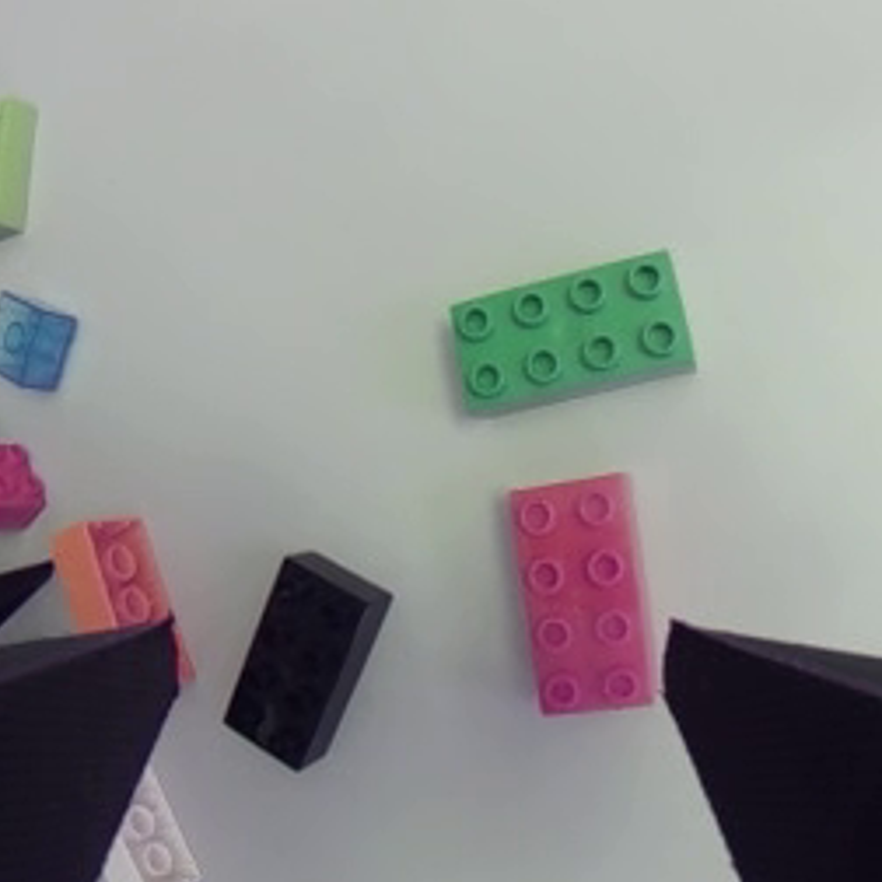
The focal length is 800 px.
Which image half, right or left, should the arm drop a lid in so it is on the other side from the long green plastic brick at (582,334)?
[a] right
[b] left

b

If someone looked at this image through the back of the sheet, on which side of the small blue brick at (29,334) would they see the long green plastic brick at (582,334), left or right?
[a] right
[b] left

b

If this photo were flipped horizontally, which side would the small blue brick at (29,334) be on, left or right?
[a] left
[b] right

b

